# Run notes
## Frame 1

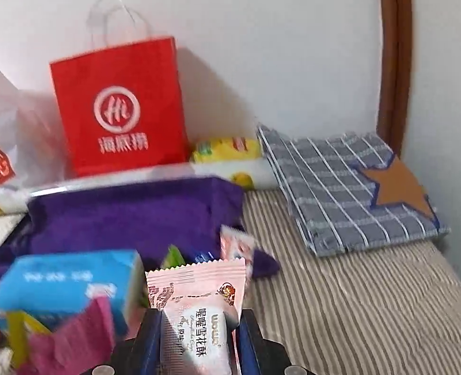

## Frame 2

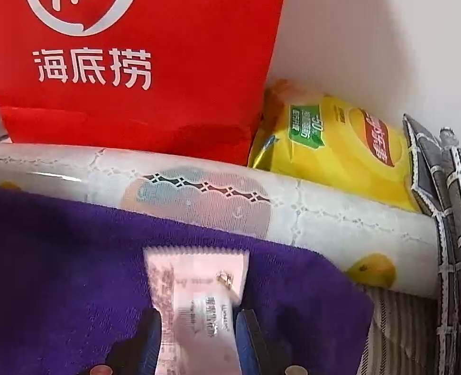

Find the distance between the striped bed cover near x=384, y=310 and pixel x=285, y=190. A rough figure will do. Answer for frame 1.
223 mm.
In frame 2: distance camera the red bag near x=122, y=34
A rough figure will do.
142 mm.
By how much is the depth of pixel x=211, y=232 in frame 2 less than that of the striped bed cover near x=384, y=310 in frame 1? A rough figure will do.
112 mm.
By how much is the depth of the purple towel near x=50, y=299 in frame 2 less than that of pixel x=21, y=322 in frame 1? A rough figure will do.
26 mm.
